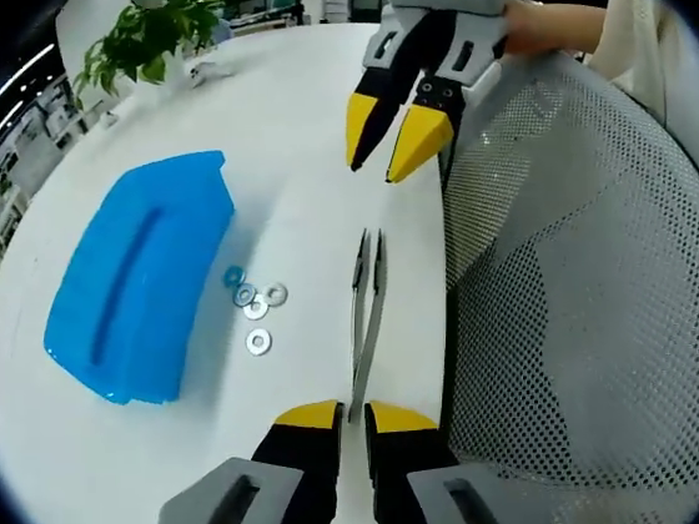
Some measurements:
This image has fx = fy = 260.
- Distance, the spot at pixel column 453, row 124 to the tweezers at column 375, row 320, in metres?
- 0.118 metres
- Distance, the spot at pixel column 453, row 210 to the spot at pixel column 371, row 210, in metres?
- 0.094 metres
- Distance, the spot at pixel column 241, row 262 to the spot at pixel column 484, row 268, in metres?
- 0.189 metres
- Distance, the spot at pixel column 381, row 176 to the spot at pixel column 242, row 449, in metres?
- 0.220 metres
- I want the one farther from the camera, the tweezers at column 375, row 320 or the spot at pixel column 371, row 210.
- The spot at pixel column 371, row 210
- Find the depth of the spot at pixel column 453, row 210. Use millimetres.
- 235 millimetres
